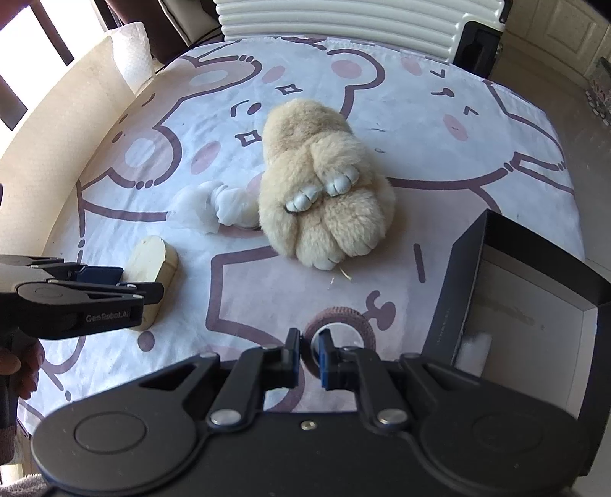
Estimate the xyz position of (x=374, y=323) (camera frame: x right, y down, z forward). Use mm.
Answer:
(51, 47, 224)

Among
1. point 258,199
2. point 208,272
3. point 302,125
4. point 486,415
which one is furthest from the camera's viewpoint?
point 208,272

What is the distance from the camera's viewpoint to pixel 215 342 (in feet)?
0.743

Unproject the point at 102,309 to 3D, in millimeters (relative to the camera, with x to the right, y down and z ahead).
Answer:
(-115, 24, 125)

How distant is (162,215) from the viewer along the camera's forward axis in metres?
0.274

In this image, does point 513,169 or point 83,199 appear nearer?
point 513,169

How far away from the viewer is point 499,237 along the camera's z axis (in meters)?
0.194

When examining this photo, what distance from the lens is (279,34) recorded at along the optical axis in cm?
37.7

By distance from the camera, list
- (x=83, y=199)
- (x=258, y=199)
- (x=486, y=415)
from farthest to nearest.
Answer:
1. (x=83, y=199)
2. (x=258, y=199)
3. (x=486, y=415)

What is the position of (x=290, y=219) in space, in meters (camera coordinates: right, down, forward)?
(-0.016, -0.035, 0.214)

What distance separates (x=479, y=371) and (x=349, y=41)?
1.549 ft

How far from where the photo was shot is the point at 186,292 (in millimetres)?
243

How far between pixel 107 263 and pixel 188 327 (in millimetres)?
137

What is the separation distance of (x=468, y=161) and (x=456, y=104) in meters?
0.109

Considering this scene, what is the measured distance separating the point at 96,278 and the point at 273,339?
0.167 metres

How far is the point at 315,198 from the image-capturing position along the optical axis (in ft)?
0.679

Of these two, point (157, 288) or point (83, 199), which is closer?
point (157, 288)

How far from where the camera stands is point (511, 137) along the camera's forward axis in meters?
0.288

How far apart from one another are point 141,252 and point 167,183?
0.098 meters

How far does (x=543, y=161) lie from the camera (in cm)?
27.4

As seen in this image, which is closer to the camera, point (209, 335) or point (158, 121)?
point (209, 335)

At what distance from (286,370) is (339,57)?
0.433 m

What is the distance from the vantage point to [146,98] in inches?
14.58
